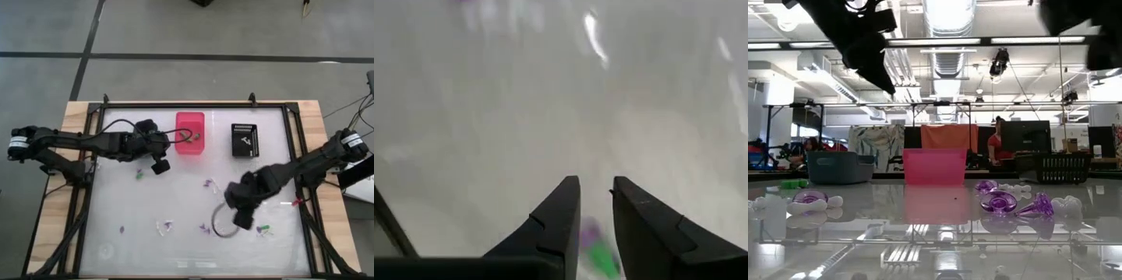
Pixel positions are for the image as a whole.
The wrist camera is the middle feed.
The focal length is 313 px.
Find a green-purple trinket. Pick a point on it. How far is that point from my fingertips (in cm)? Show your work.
Where the fingertips would meet: pixel (603, 194), depth ≈ 10.9 cm
Green-purple trinket: pixel (599, 251), depth ≈ 23.9 cm
Forward = object depth - fingertip depth = 23.9 - 10.9 = 13.0 cm
Right of the fingertips ≈ 0.9 cm
Down from the fingertips ≈ 6.6 cm
Straight-line distance = sqrt(forward^2 + right^2 + down^2) = sqrt(13.0^2 + 0.9^2 + 6.6^2) = 14.6 cm
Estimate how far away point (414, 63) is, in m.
0.223
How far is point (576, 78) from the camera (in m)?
0.202
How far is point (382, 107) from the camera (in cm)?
24.2
